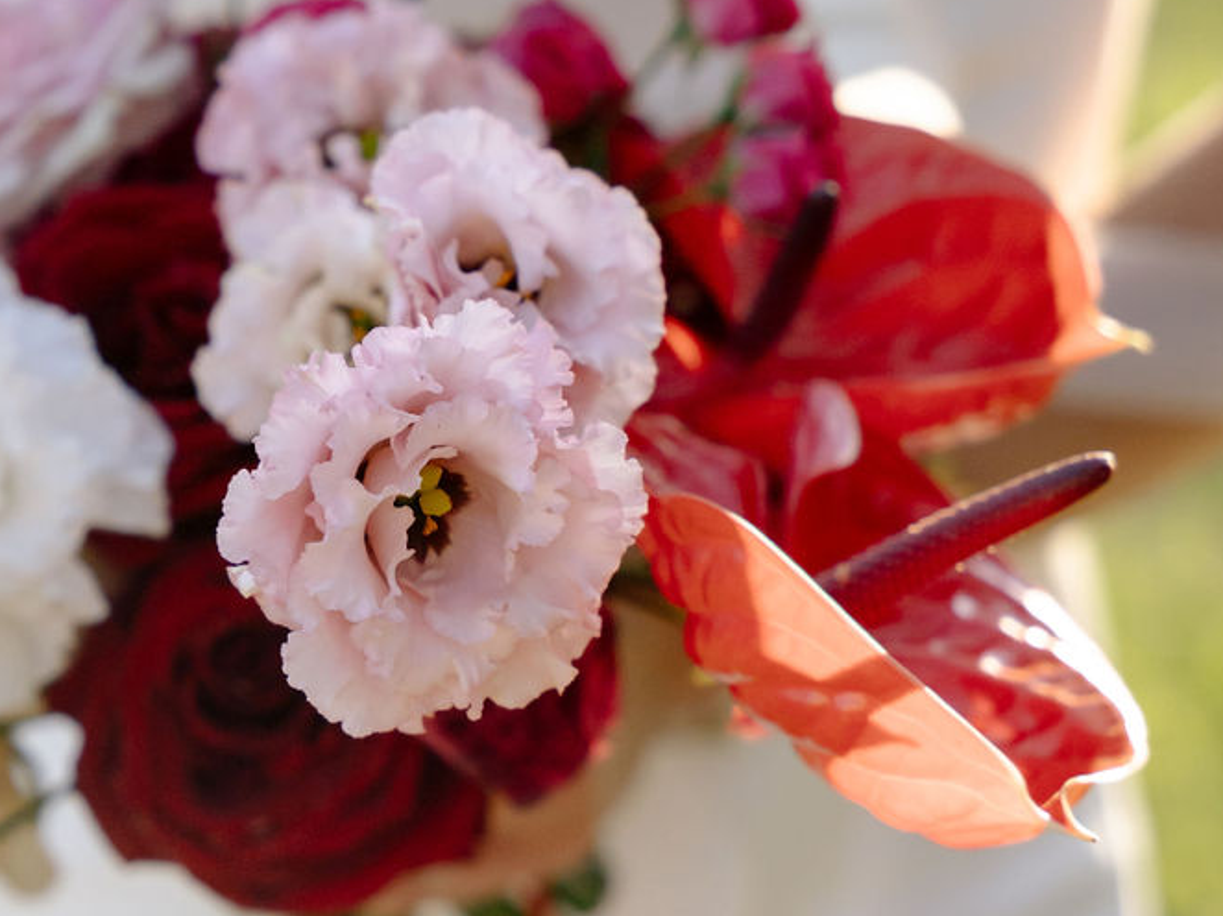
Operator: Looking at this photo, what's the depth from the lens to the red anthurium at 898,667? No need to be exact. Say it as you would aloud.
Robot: Seventy-six centimetres.
